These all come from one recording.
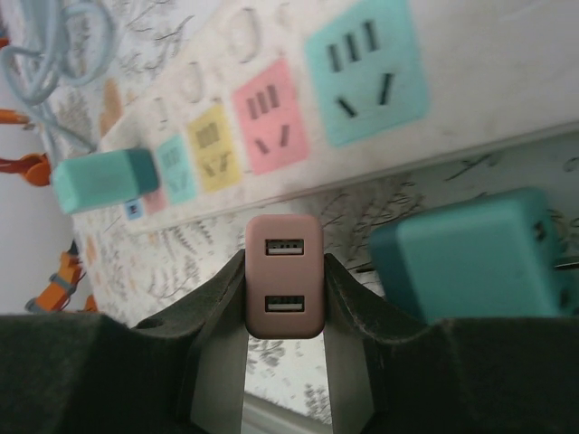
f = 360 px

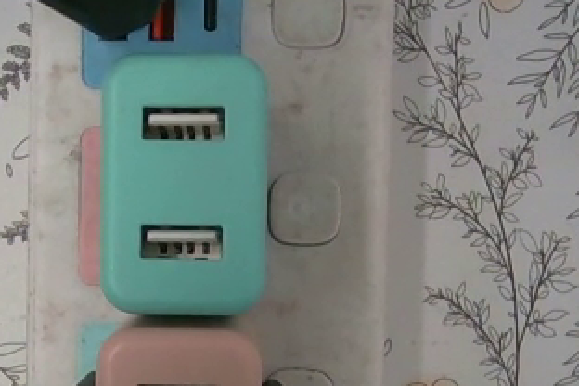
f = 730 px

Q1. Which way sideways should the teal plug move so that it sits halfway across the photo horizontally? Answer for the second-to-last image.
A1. right

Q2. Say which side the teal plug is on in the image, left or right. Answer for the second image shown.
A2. left

